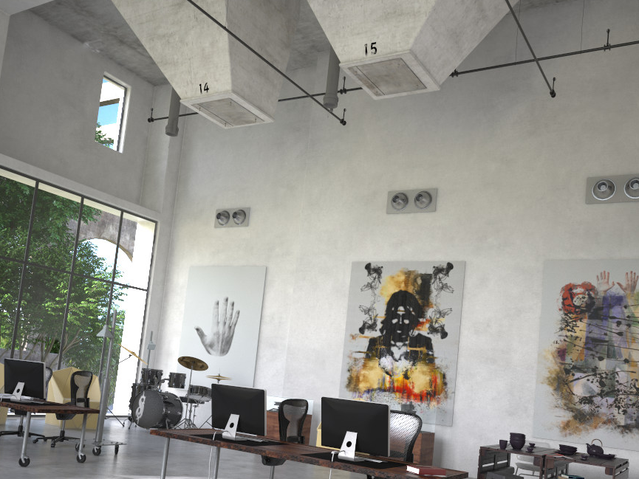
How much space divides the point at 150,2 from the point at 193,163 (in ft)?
19.0

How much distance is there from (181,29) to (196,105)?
1.21 metres

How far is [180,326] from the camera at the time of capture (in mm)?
15774

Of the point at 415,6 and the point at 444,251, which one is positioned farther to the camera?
the point at 444,251

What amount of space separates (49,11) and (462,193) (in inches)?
373

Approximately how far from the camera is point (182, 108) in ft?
56.3

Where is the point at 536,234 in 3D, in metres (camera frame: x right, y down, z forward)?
(3.78, -0.08, 11.44)

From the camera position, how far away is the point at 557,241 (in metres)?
11.2

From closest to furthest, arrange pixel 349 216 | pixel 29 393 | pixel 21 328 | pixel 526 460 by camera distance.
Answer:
pixel 29 393
pixel 526 460
pixel 349 216
pixel 21 328

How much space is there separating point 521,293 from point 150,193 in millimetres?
9732

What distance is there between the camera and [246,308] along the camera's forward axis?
14.8 metres

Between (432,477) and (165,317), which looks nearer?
(432,477)

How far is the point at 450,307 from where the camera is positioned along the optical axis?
1189cm

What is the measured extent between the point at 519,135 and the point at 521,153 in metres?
0.36

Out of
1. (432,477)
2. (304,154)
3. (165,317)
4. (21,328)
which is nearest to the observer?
(432,477)

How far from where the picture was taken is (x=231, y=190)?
1592 centimetres

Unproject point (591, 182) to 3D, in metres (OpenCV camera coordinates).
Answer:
(4.57, -0.94, 11.17)

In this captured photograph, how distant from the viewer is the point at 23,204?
3184 centimetres

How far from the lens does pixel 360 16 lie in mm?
9503

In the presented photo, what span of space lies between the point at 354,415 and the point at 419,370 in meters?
6.31

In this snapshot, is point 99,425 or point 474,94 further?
point 474,94

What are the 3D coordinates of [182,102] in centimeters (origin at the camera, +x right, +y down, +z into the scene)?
(-229, -228, 1117)

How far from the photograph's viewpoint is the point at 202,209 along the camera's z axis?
1629 cm
